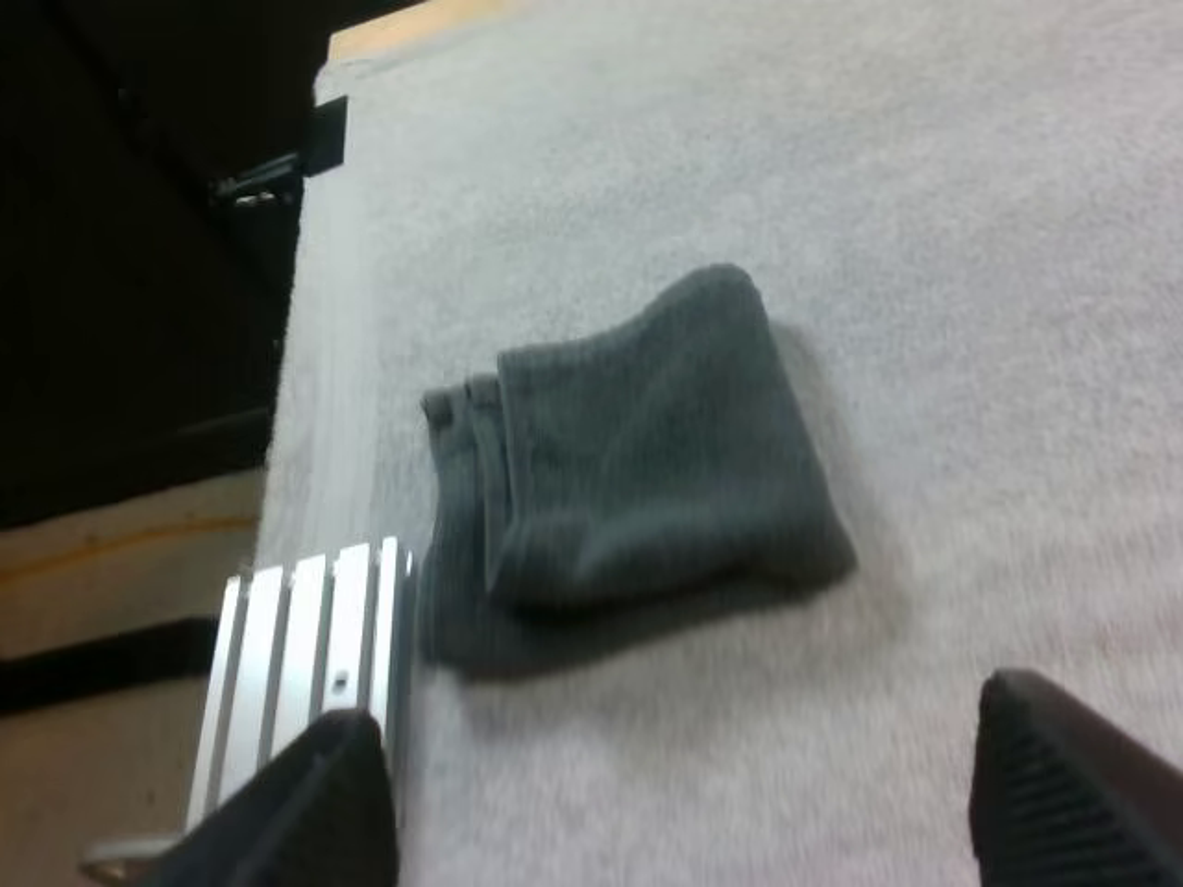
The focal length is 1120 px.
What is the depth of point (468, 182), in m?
0.596
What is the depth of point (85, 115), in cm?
97.5
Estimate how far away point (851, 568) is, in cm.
38.7
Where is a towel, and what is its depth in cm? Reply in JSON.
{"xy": [634, 494], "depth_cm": 41.1}
